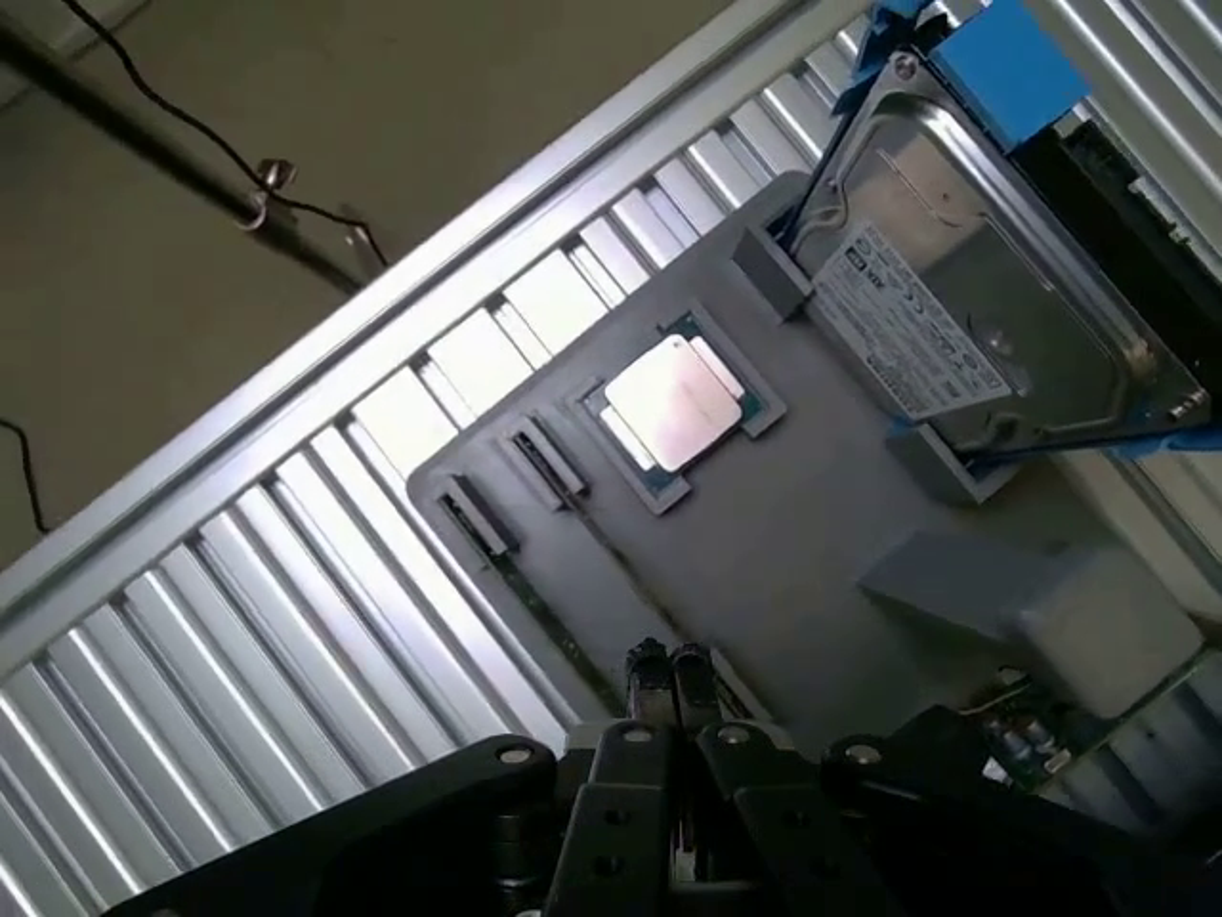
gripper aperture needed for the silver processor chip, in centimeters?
4.9 centimeters
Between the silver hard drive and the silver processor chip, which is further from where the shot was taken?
The silver processor chip
